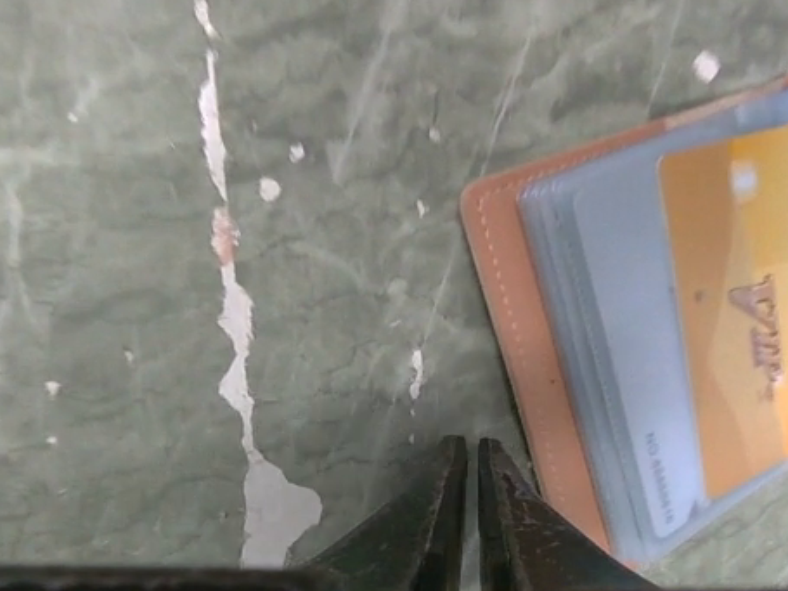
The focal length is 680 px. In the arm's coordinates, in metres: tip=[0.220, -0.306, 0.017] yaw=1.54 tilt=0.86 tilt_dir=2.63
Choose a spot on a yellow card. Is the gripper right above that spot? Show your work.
Yellow card: pixel (742, 198)
Where the gripper would land: (468, 447)
Error right in the picture ≈ 0.064 m
Error up in the picture ≈ 0.057 m
Picture right, in the arm's axes = (cos(yaw), sin(yaw)) = (cos(1.54), sin(1.54)) = (0.031, 1.000)
Picture up, in the arm's axes = (-sin(yaw), cos(yaw)) = (-1.000, 0.031)
Move = error right × picture right + error up × picture up = 0.064 × (0.031, 1.000) + 0.057 × (-1.000, 0.031) = (-0.055, 0.066) m
Goal = tip + move = (0.220, -0.306) + (-0.055, 0.066) = (0.165, -0.240) m
Distance to move = √((-0.055)² + 0.066²) = 0.086 m
Lined up (within 0.02 m)? 0.086 ≥ 0.02, so no
